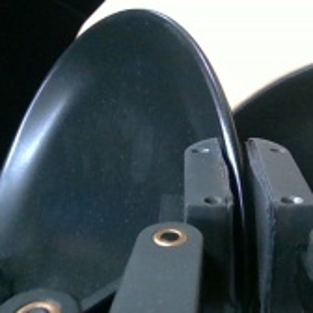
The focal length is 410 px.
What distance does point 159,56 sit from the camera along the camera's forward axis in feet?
0.526

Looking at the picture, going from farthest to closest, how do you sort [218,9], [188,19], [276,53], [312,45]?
[188,19], [218,9], [276,53], [312,45]

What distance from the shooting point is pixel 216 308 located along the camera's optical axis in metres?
0.079

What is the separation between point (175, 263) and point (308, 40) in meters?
0.219

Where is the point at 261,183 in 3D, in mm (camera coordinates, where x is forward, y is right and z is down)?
(79, 21, 5)

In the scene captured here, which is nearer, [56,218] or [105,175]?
[105,175]

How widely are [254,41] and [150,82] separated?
15.1cm

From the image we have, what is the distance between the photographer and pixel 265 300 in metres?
0.077

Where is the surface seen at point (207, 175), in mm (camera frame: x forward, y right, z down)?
(83, 11, 4)

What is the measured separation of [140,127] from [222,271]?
0.338ft

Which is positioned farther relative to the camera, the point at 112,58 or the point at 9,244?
the point at 9,244

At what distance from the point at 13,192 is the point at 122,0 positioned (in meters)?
0.436

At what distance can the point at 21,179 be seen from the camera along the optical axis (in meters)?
0.243

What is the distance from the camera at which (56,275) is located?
0.201 meters

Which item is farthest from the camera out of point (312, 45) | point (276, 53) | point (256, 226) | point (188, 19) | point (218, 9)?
point (188, 19)

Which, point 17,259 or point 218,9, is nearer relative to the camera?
point 17,259

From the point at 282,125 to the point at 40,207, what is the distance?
0.133 m

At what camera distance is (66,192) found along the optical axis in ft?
0.686

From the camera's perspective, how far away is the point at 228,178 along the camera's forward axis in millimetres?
84

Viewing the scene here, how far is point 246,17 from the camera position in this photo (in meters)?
0.307

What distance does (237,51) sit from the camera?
0.986 ft

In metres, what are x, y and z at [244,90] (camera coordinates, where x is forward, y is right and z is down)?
(0.276, 0.062, -0.046)

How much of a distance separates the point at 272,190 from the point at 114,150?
11.9 cm
